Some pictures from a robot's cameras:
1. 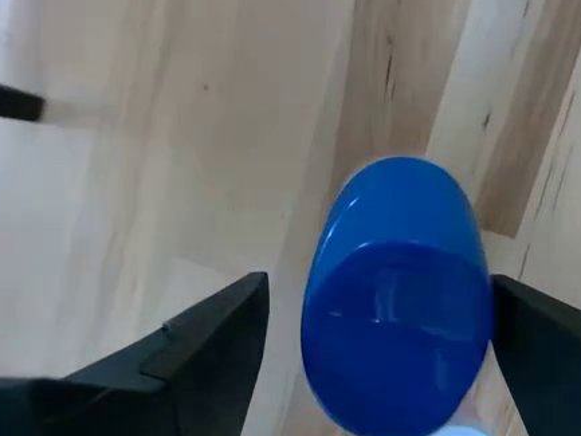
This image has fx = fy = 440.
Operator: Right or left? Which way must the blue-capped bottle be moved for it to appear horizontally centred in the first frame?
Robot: left
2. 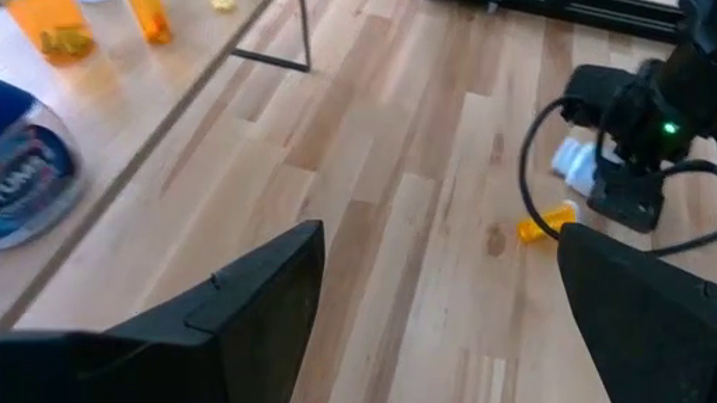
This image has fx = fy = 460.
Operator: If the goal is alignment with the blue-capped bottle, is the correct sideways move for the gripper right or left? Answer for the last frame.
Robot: left
